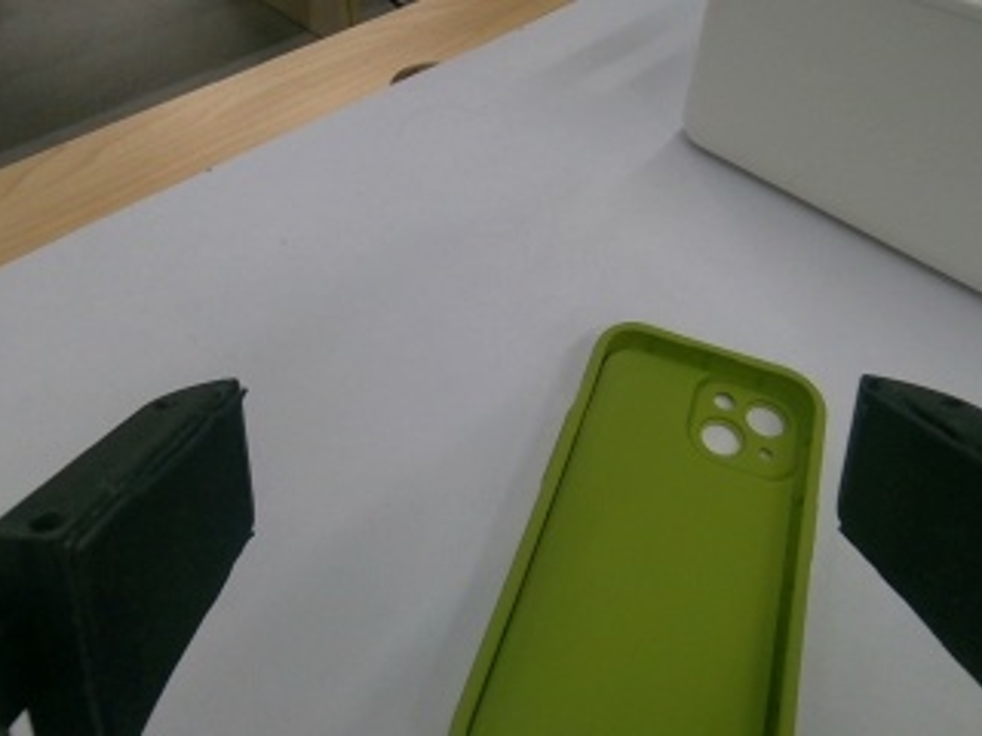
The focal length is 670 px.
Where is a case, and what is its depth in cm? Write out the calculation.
Position in the image: (655, 565)
Endpoints: (528, 527), (812, 556)
Span in pixels = √((812 − 528)² + (556 − 527)²) = 285 px
Physical span ≈ 7.9 cm
Distance from the camera = focal length × physical span ÷ span in pixels = 670 × 7.9 ÷ 285 = 18.6 cm
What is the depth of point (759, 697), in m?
0.168
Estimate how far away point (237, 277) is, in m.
0.254
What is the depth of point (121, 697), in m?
0.066
